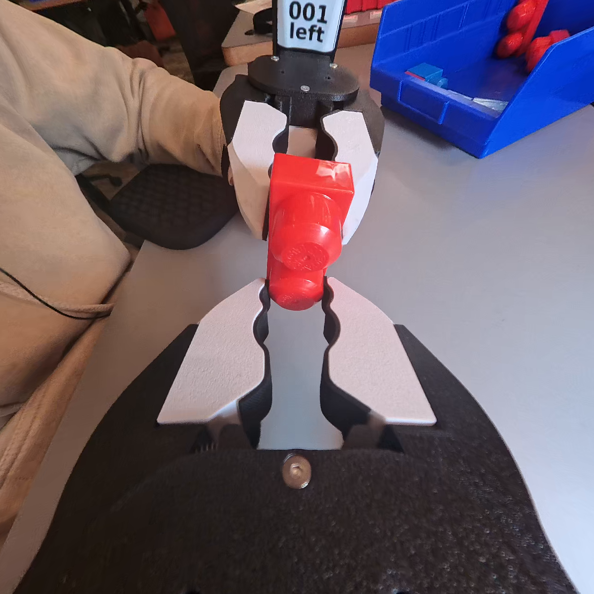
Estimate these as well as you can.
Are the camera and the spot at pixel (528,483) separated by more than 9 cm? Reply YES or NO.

YES.

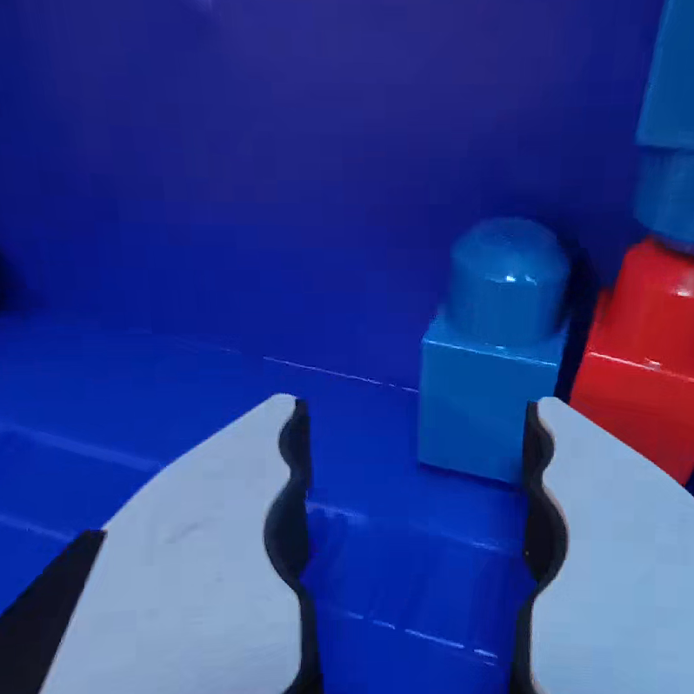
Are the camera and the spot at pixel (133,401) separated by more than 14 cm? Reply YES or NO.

YES.

